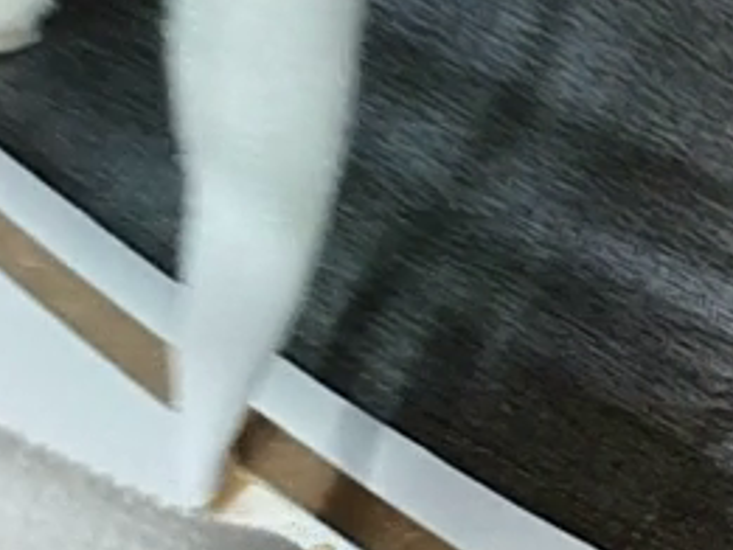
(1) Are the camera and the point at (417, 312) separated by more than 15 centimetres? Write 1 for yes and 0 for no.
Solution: 1
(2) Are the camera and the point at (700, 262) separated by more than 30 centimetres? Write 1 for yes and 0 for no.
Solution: 0
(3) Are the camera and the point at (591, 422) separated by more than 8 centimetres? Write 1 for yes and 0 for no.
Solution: 1
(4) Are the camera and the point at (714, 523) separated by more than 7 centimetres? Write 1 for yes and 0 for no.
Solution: 1
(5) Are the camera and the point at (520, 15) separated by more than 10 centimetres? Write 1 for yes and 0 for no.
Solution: 1
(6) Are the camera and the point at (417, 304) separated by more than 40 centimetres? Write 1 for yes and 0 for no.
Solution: 0
